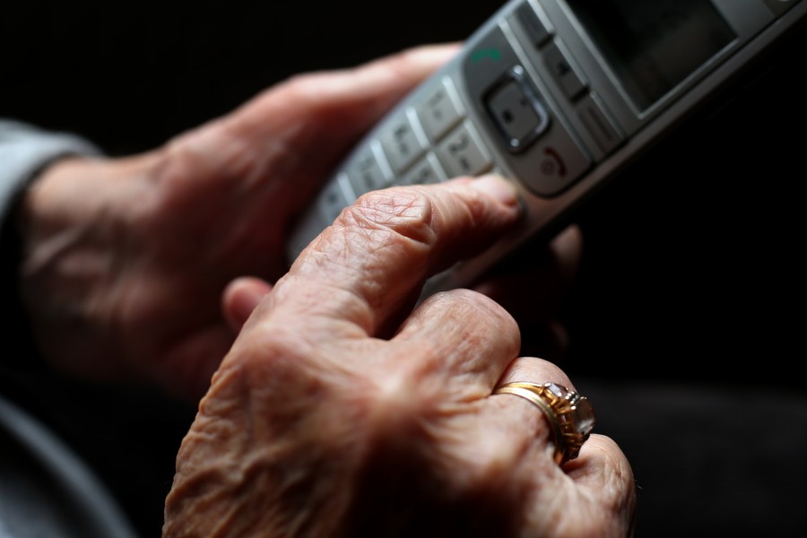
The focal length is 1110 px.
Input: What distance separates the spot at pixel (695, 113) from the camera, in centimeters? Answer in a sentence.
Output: The z-distance from the camera to the spot at pixel (695, 113) is 25.4 cm.
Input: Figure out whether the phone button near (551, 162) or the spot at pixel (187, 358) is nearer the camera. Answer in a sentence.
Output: Between the spot at pixel (187, 358) and the phone button near (551, 162), the one closer to the camera is the phone button near (551, 162).
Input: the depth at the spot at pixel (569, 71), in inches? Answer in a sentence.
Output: The spot at pixel (569, 71) lies at roughly 10.6 in from the camera.
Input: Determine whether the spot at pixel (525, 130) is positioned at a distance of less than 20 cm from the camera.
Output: No.
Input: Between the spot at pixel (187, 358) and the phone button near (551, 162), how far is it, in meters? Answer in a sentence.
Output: The phone button near (551, 162) and the spot at pixel (187, 358) are 0.138 m apart.
